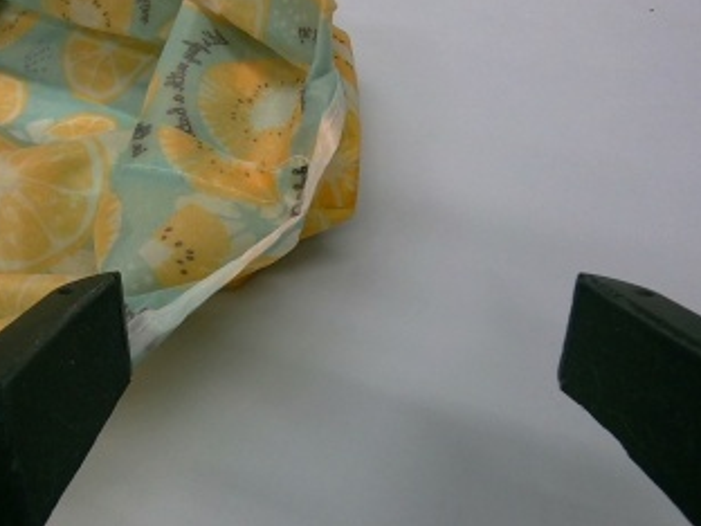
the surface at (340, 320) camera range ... 15cm
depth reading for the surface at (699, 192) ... 18cm
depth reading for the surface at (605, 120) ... 20cm
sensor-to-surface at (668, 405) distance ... 8cm
